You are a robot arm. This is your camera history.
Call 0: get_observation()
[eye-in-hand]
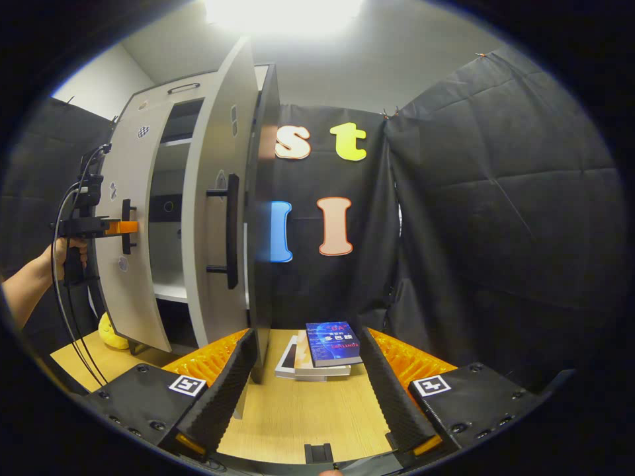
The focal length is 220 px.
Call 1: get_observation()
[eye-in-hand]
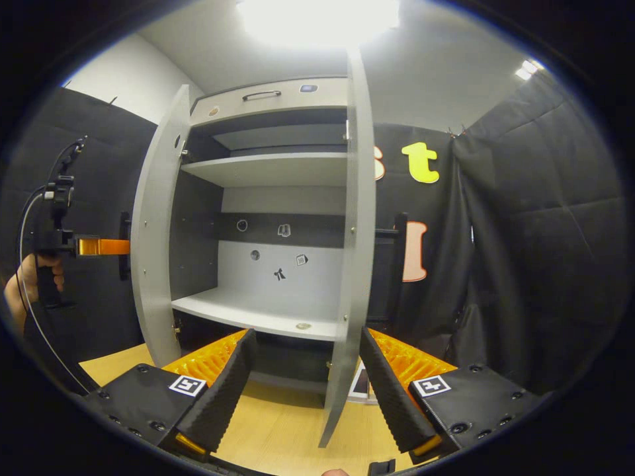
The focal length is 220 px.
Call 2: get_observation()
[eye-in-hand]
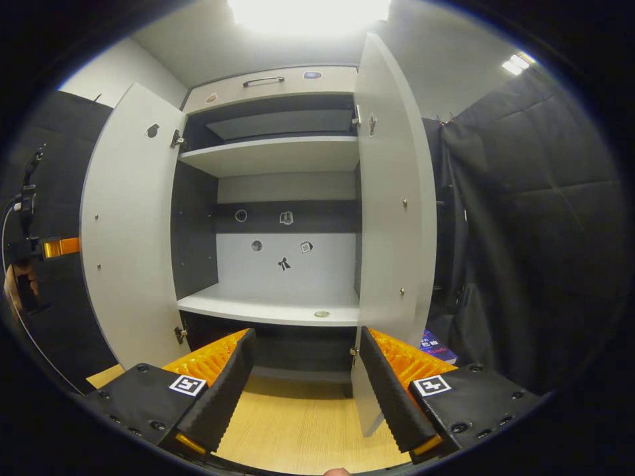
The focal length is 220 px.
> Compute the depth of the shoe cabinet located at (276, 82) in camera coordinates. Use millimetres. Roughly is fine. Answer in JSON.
{"answer_mm": 422}
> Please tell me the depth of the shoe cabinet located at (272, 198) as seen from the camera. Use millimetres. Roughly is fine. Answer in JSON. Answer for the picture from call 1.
{"answer_mm": 776}
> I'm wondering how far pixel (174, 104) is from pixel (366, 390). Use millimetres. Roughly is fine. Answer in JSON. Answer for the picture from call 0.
{"answer_mm": 1134}
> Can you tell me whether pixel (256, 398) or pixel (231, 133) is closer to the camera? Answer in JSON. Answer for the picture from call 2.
{"answer": "pixel (256, 398)"}
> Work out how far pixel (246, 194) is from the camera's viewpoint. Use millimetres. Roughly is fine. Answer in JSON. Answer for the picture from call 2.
{"answer_mm": 751}
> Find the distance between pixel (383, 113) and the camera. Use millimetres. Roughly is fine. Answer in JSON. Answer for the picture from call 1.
{"answer_mm": 1071}
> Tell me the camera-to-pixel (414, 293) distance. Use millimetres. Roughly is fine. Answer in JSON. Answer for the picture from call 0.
{"answer_mm": 926}
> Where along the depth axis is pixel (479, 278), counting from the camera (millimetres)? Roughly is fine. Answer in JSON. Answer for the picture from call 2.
{"answer_mm": 804}
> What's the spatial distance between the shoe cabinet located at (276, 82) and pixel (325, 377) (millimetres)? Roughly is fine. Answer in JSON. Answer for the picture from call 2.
{"answer_mm": 892}
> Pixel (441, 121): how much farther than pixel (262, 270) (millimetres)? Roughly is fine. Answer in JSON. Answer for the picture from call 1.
{"answer_mm": 212}
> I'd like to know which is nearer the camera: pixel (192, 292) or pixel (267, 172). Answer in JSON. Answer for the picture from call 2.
{"answer": "pixel (192, 292)"}
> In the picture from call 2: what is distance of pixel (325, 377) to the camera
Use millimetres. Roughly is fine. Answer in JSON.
{"answer_mm": 437}
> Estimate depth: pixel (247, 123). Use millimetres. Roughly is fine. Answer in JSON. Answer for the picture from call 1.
{"answer_mm": 531}
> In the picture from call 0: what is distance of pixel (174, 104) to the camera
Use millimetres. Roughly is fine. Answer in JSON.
{"answer_mm": 387}
